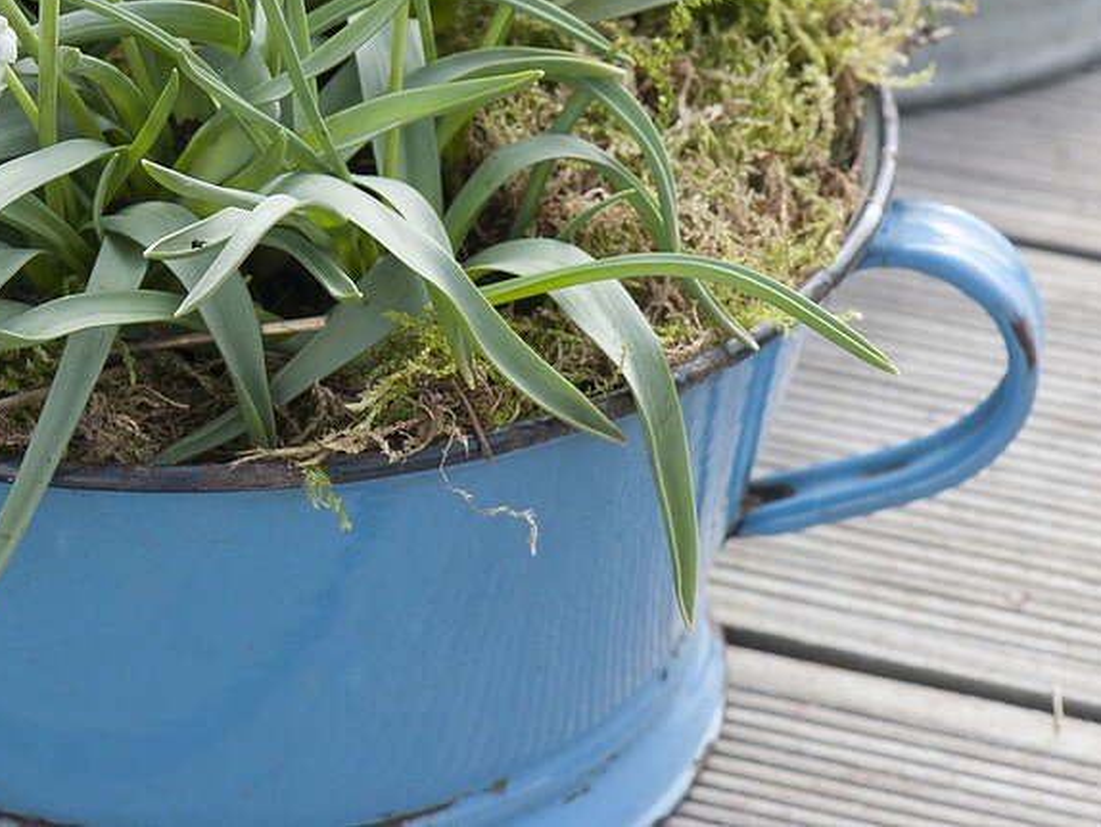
[request] The green strap-shaped leaf at (704, 275) is how far from the camera? Measure in cm. Format: JSON
[reply] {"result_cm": 68.8}
